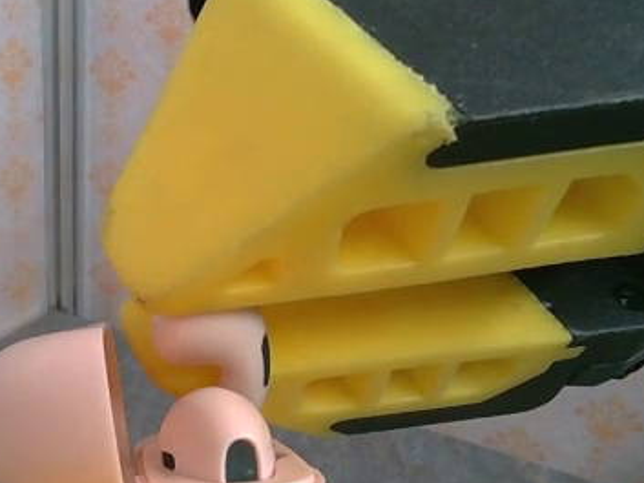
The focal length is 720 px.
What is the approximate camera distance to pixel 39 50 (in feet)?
2.477

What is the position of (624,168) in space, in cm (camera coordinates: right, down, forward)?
(3.0, -0.7, 7.8)

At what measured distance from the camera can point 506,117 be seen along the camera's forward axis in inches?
2.70

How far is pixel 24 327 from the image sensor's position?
0.793 m

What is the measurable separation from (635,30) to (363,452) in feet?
2.033

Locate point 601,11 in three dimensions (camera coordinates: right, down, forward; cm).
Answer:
(2.8, -2.3, 7.9)

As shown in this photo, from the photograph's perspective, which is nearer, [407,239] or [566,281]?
[407,239]

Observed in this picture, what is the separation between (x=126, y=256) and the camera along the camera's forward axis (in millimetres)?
80

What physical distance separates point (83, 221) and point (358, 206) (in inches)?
32.19

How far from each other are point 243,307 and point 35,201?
0.792m

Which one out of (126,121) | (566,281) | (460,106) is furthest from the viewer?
(126,121)

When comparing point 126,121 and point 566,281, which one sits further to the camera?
point 126,121

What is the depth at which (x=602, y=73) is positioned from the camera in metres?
0.073

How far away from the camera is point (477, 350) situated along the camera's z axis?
0.102 metres

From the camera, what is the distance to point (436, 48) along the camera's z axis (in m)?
0.073

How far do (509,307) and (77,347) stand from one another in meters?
0.063

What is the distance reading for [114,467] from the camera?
6.5 centimetres

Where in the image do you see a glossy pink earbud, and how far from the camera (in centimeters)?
[207, 343], 8.3 centimeters
